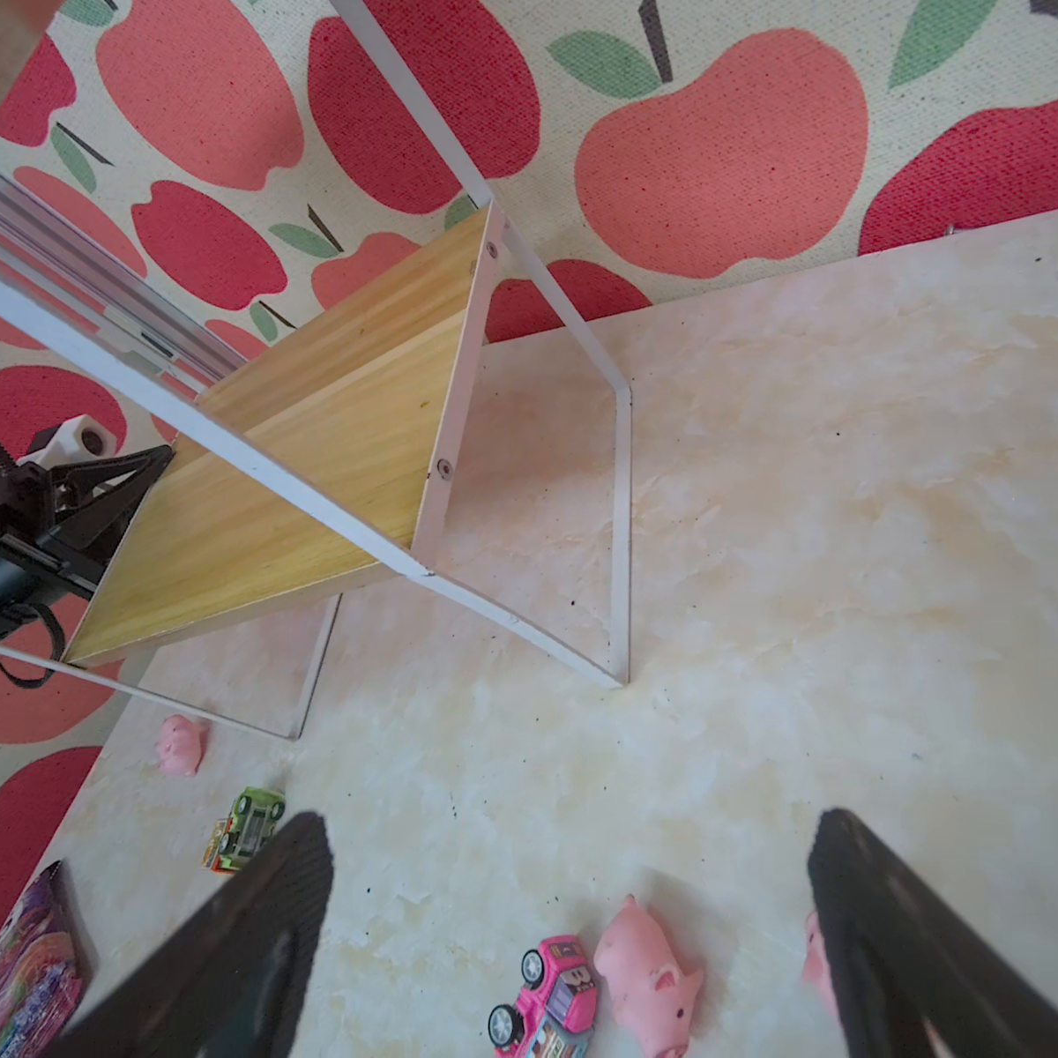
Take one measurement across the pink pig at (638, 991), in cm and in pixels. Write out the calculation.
Actual span ≈ 3.0 cm
Edge pixels: (613, 1015), (674, 959)
Span in pixels = √((674 − 613)² + (1015 − 959)²) = 83 px
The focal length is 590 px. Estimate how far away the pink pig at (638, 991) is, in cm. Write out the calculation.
Depth = focal length × actual span / span in pixels = 590 × 3.0 / 83 = 21.3 cm
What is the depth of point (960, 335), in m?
0.309
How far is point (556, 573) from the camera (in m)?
0.389
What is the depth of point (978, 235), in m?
0.331
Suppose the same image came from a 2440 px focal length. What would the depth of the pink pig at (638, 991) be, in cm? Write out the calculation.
Depth = focal length × actual span / span in pixels = 2440 × 3.0 / 83 = 88.2 cm
